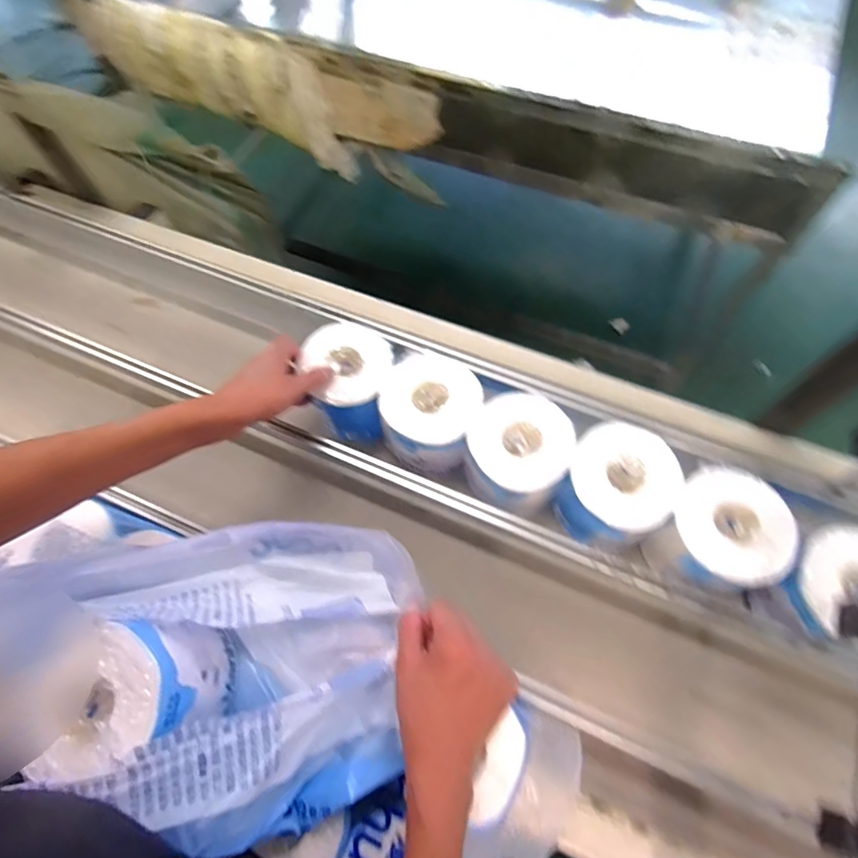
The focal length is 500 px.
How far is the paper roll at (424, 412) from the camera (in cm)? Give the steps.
Edges: (428, 351), (428, 473)
Physical size: about 14.8 cm
Size in the image = 473 - 351 = 122 px
Distance from the camera = focal length * physical size / size in the image = 500 * 14.8 / 122 = 60.7 cm
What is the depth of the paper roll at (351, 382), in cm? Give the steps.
Edges: (347, 321), (347, 440)
Physical size: about 15.3 cm
Size in the image = 440 - 321 = 119 px
Distance from the camera = focal length * physical size / size in the image = 500 * 15.3 / 119 = 64.3 cm
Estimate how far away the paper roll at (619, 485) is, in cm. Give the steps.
Edges: (643, 428), (592, 545)
Physical size: about 14.3 cm
Size in the image = sqrt((643 - 592)^2 + (545 - 428)^2) = 128 px
Distance from the camera = focal length * physical size / size in the image = 500 * 14.3 / 128 = 55.9 cm
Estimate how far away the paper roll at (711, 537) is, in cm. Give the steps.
Edges: (641, 546), (799, 545)
Physical size: about 16.7 cm
Size in the image = sqrt((799 - 641)^2 + (546 - 545)^2) = 158 px
Distance from the camera = focal length * physical size / size in the image = 500 * 16.7 / 158 = 52.8 cm
